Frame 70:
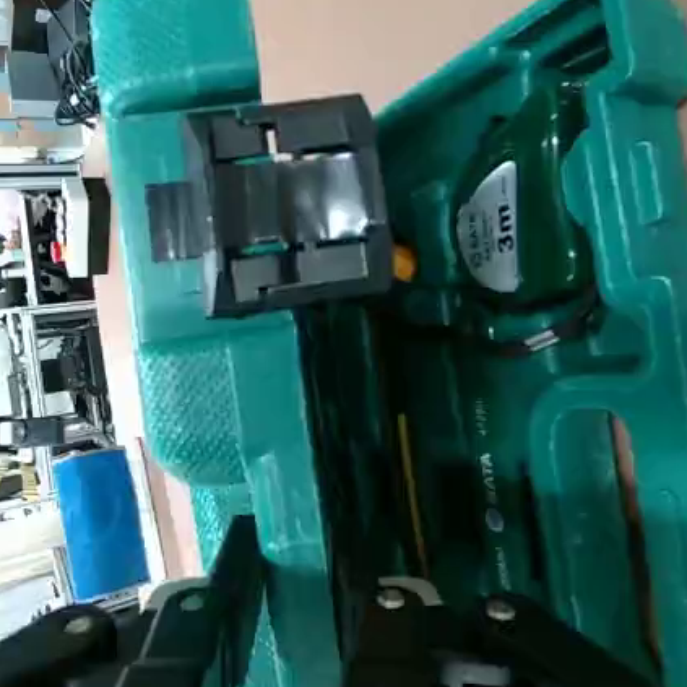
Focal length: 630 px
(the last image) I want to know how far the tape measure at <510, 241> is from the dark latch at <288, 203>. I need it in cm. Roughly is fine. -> Best guess: 10 cm.
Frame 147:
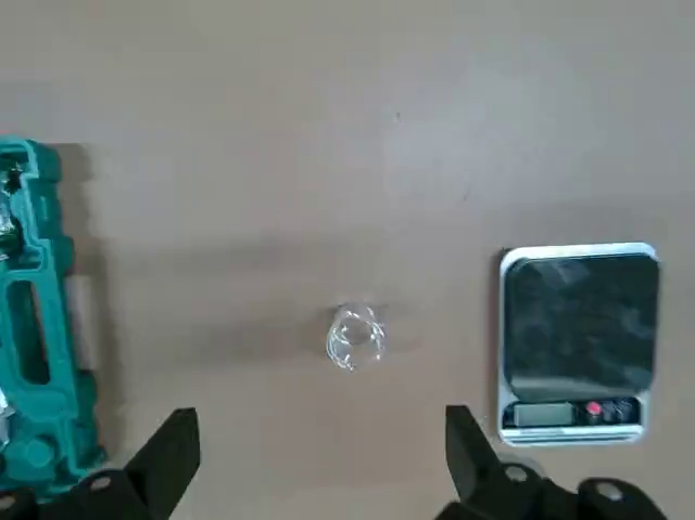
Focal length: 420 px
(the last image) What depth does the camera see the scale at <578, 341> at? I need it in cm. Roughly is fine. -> 39 cm, roughly.
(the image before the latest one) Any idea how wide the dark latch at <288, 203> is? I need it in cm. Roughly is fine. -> I'd estimate 5 cm.
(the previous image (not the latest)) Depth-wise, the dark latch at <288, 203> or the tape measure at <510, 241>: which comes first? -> I'd say the dark latch.
